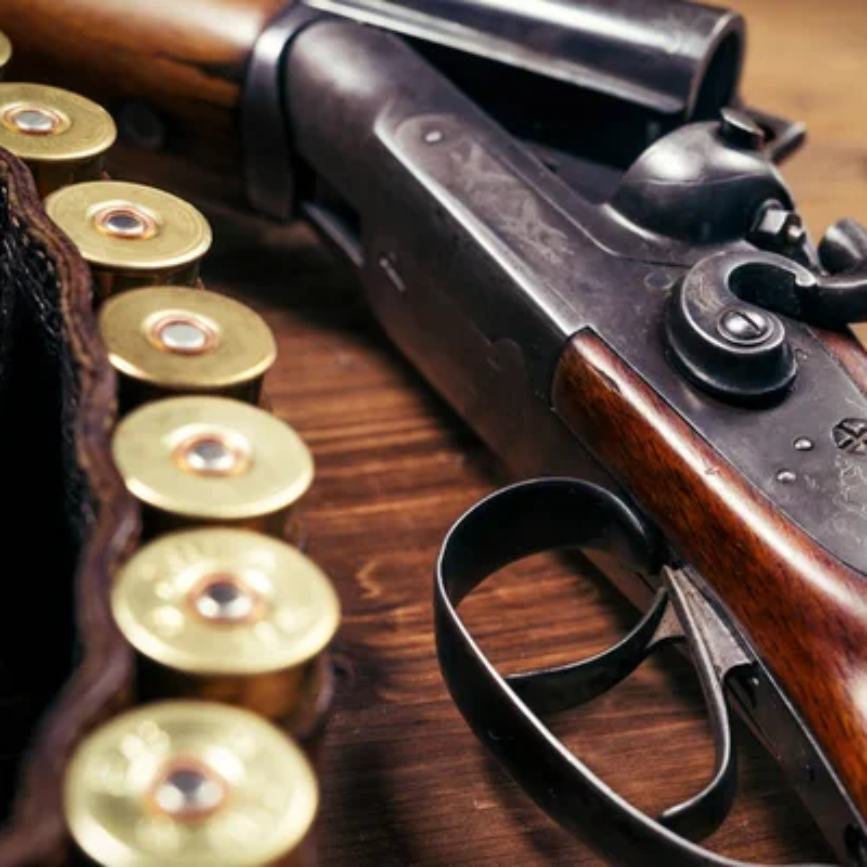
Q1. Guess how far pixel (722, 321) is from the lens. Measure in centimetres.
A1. About 27.8 cm.

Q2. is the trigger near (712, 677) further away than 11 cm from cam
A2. Yes.

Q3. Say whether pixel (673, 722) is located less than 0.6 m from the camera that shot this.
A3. Yes.

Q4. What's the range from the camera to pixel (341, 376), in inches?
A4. About 13.4 in.

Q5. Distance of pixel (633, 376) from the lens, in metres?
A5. About 0.280 m.

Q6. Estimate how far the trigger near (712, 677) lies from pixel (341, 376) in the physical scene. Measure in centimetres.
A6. About 9.4 cm.

